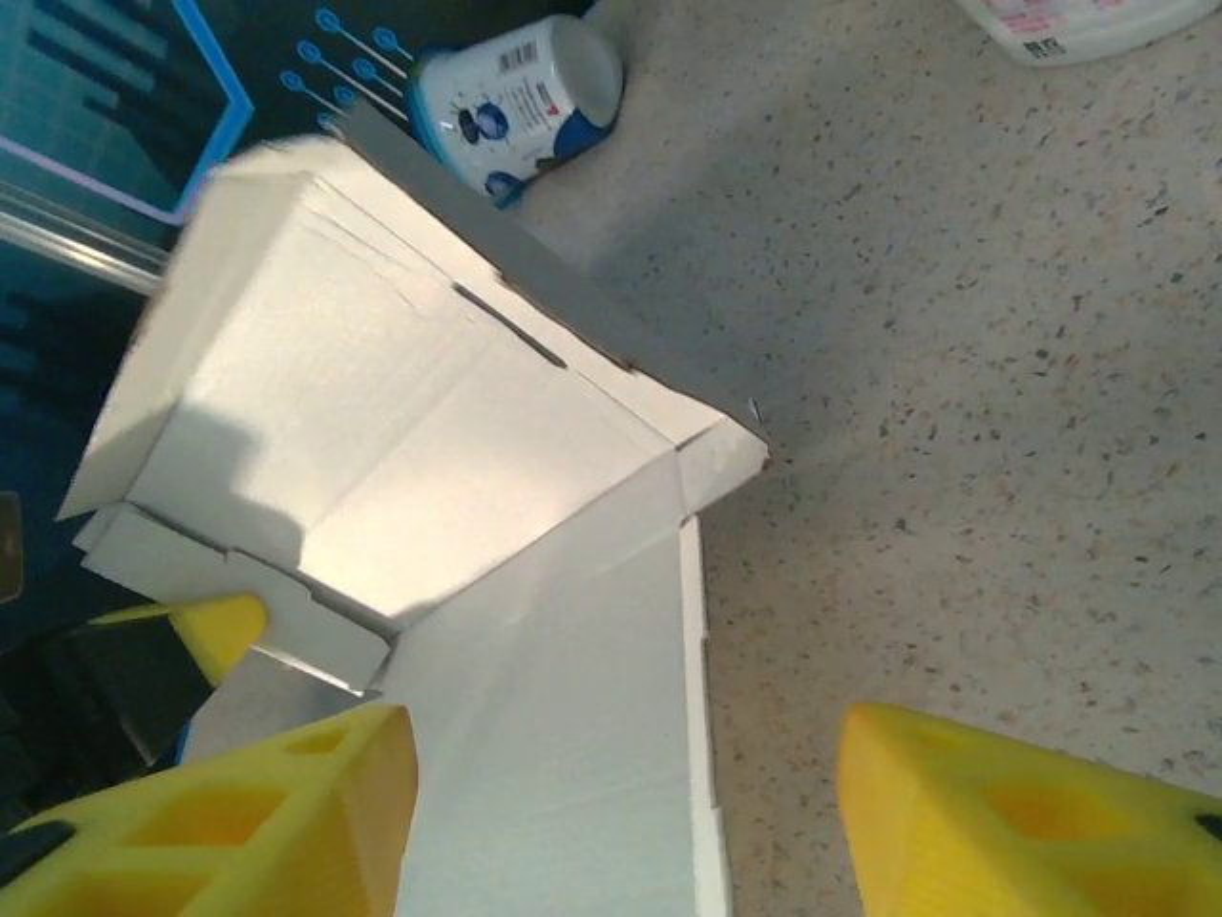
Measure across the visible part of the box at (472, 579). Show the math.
Real size: about 18.6 cm
Opposite edges: (144, 321), (709, 766)
Size in the image = sqrt((709 - 144)^2 + (766 - 321)^2) = 719 px
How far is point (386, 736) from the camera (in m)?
0.084
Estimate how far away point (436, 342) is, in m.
0.224
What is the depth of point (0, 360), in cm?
72.4
